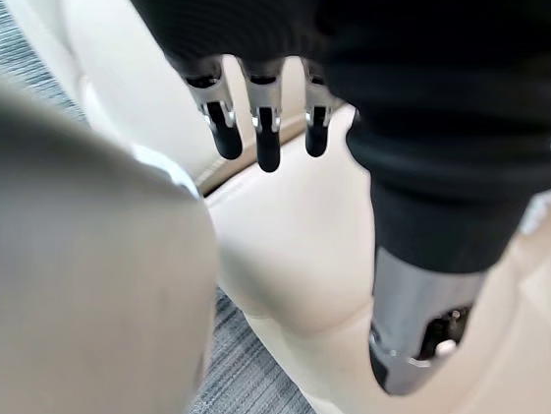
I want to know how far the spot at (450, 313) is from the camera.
Estimated at 6.9 centimetres.
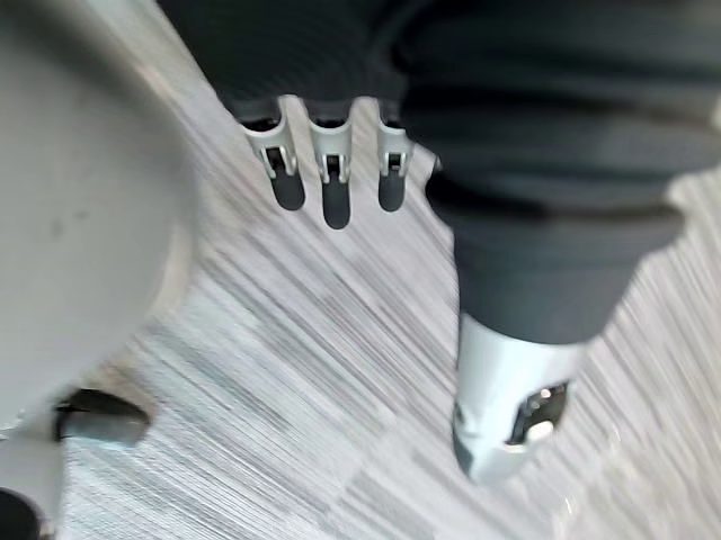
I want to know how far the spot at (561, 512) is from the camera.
Estimated at 93.5 centimetres.
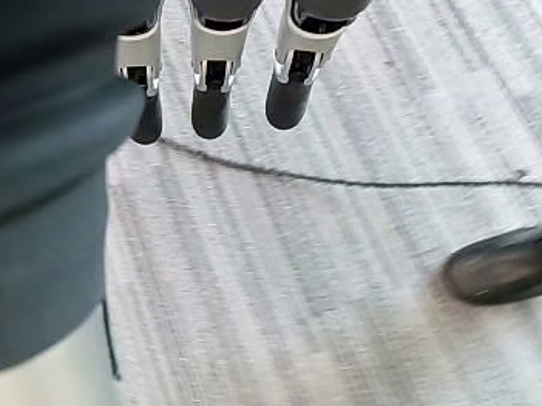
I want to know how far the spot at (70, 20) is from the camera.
Estimated at 4.9 centimetres.
